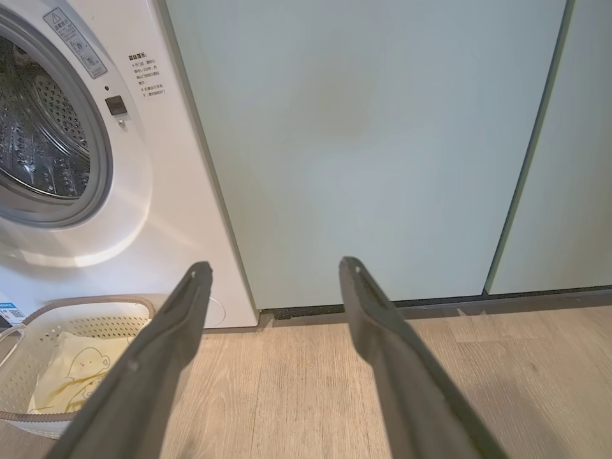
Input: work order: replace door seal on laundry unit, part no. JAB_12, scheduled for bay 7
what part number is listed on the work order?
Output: the part number is JAB_12.
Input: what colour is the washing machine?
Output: white
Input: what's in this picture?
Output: a front-loading washing machine next to smooth cabinet panels, with a laundry basket on the floor and two gripper fingers in front.
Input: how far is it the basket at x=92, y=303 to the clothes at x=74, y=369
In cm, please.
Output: About 12.7 centimetres.
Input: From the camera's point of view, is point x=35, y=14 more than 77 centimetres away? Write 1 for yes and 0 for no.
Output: 0
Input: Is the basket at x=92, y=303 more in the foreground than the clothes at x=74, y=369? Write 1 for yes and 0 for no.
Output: 0
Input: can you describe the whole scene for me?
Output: a white front-loading washer stands on the left beside flat, pale greenish panels, all on a light wood-look floor. a basket with some pale yellow fabric in it sits in front of the washer. two dark gripper fingers reach in from the bottom of the view.
